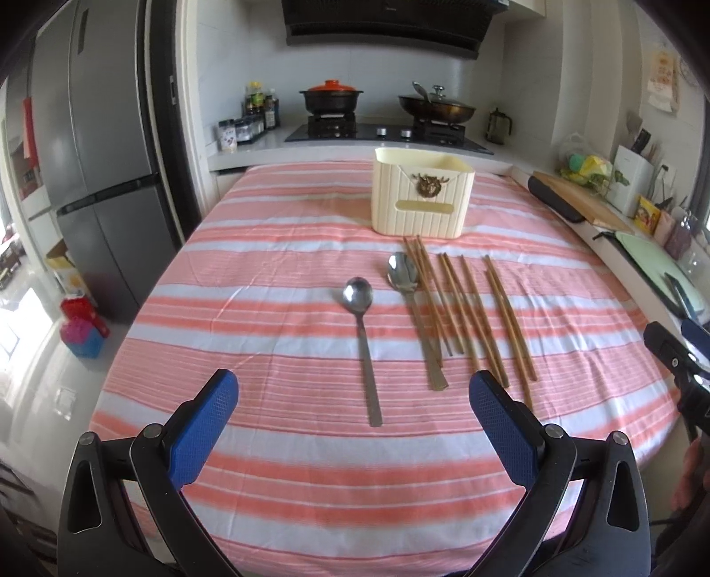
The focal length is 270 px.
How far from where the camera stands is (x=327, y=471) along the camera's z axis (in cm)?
18.7

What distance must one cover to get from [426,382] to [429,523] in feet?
0.452

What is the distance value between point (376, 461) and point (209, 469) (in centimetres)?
14.4

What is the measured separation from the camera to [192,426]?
6.9 centimetres

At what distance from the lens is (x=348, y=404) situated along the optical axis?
23.6 centimetres

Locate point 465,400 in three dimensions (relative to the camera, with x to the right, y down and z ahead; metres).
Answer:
(0.109, 0.103, 0.235)

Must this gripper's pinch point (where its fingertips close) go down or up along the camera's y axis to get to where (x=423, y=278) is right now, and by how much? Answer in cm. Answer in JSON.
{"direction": "up", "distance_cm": 5.5}

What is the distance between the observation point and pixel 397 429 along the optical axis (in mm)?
217

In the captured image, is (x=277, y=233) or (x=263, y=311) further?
(x=277, y=233)

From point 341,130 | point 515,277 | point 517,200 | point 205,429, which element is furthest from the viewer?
point 341,130

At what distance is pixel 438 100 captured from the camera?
79.5cm

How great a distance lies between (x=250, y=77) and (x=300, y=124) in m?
0.374

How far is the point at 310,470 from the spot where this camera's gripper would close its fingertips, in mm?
126

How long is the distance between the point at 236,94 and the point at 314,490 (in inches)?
50.84

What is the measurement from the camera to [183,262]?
0.393 metres

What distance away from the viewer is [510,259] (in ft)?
1.360

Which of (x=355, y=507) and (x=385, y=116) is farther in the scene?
(x=385, y=116)

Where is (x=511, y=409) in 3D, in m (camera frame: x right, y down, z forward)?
(0.054, 0.039, 0.075)

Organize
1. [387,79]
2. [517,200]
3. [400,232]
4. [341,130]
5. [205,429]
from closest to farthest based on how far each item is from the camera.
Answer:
[205,429] → [400,232] → [517,200] → [341,130] → [387,79]

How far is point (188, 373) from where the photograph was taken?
0.812ft

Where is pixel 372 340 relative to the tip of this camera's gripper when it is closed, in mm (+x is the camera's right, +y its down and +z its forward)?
(21, 16, 163)

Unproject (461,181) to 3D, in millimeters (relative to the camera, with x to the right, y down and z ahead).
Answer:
(169, -174, 379)

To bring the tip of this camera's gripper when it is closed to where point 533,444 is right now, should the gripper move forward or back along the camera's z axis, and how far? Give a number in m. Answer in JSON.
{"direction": "back", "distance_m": 0.073}

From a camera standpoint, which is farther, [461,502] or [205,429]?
[461,502]

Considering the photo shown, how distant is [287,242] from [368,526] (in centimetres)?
40.1

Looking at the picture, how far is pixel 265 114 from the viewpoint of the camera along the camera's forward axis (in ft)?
3.314

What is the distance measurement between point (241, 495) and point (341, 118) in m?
1.128
